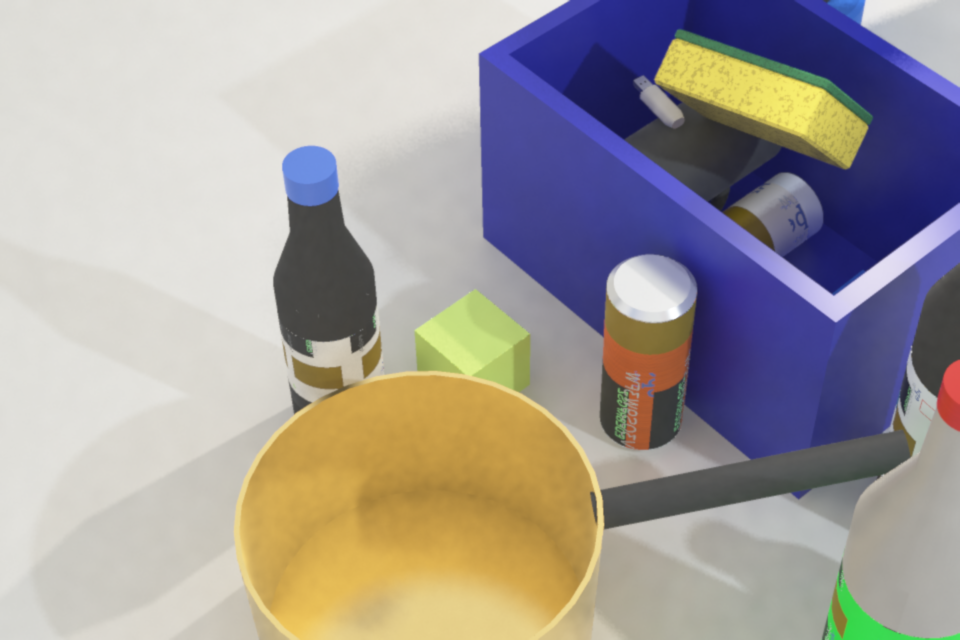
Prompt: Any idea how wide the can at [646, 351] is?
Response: ~5.2 cm

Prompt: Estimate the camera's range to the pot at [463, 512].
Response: ~108.1 cm

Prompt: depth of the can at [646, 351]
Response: ~103.4 cm

